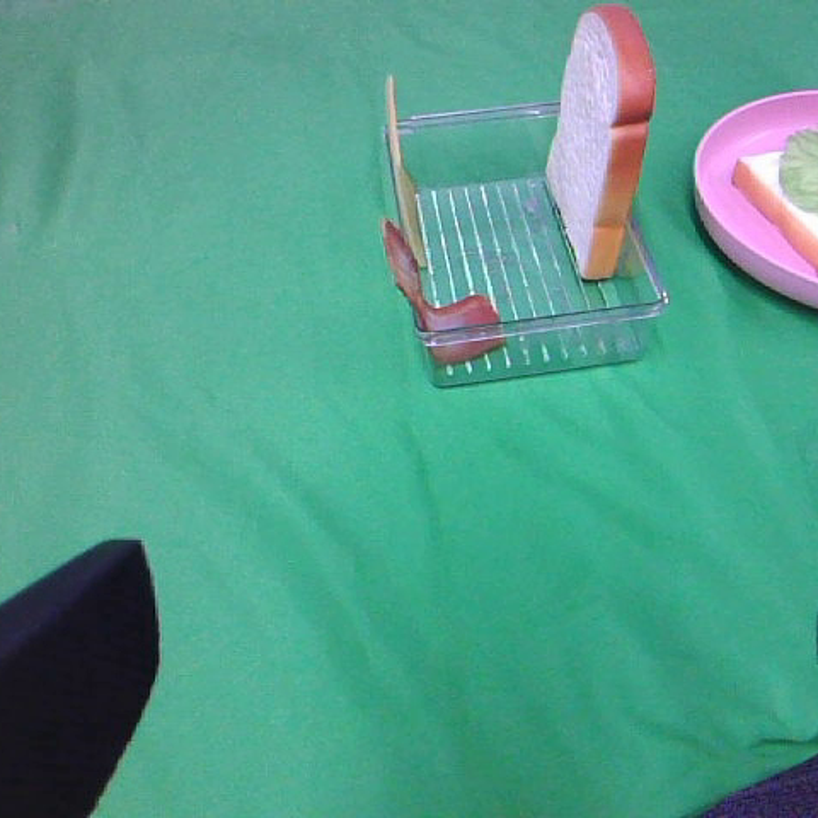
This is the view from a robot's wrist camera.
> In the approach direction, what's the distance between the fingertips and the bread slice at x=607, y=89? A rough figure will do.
36 cm
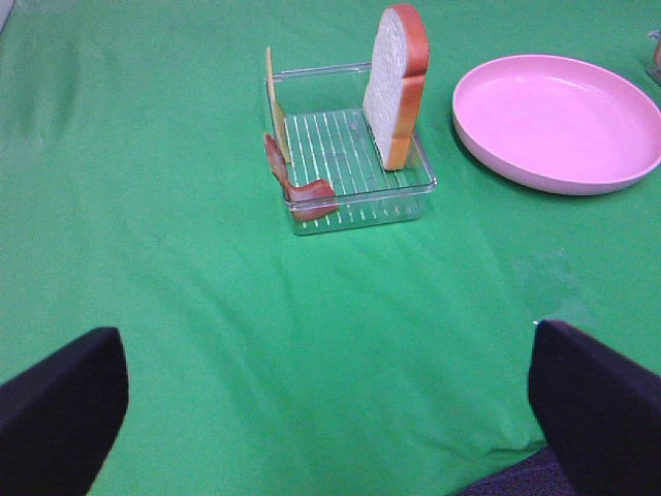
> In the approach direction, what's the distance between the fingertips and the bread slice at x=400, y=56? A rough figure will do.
36 cm
